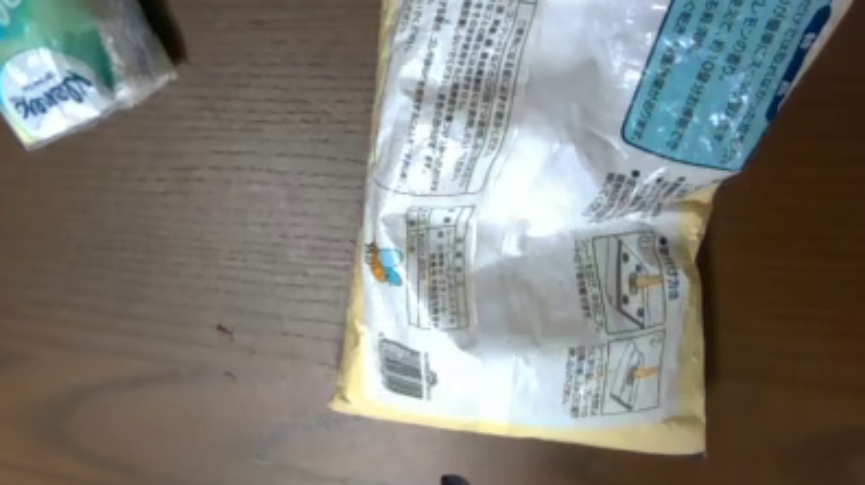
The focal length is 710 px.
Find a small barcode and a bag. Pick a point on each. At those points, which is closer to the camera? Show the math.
Small barcode: at (405, 365), depth ≈ 23.3 cm
Bag: at (562, 175), depth ≈ 19.1 cm
Depths: 19.1 < 23.3
Closer to the camera: bag
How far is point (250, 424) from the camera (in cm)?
31.1
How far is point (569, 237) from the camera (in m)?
0.211
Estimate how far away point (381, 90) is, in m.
0.190
